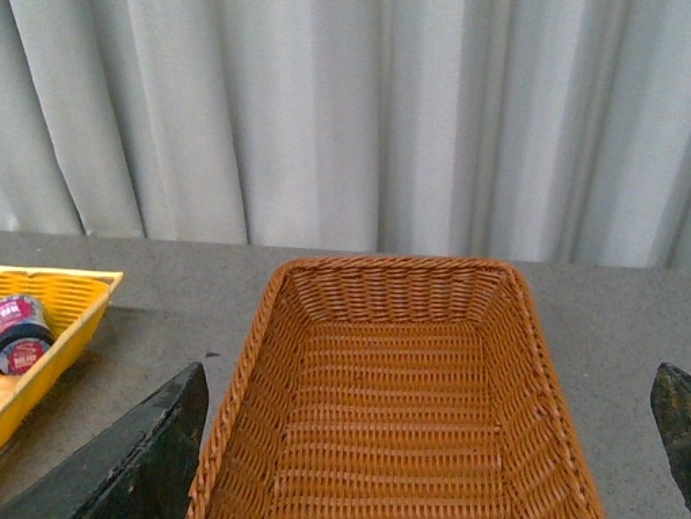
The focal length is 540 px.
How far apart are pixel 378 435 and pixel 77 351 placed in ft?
0.960

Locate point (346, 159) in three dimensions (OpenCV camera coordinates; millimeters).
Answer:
(1, -117, 628)

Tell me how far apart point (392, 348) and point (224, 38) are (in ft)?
1.255

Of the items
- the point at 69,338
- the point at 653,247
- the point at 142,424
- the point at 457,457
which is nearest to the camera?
the point at 142,424

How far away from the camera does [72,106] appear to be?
630 millimetres

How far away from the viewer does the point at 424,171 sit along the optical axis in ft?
2.074

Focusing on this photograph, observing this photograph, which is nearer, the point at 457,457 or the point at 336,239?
the point at 457,457

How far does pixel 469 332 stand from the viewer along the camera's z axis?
1.760 ft

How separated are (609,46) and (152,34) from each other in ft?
1.583

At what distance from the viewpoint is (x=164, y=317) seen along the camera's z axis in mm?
598

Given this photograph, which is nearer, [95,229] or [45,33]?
[45,33]

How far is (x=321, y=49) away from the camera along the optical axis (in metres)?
0.560

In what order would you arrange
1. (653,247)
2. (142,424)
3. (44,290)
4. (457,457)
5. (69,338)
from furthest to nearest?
(653,247), (44,290), (69,338), (457,457), (142,424)

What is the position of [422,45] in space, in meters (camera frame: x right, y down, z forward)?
(0.081, -0.226, 0.562)

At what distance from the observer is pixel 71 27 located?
0.590m

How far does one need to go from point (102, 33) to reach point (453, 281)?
1.561 ft

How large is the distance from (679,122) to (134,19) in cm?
58.7

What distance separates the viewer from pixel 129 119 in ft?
2.173

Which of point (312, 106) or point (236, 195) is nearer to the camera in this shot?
point (312, 106)

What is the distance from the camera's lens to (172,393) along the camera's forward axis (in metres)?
0.088

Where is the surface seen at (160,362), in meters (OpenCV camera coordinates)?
(-0.180, 0.100, 0.535)

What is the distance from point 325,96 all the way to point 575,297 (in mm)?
364

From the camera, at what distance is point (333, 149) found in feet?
2.033
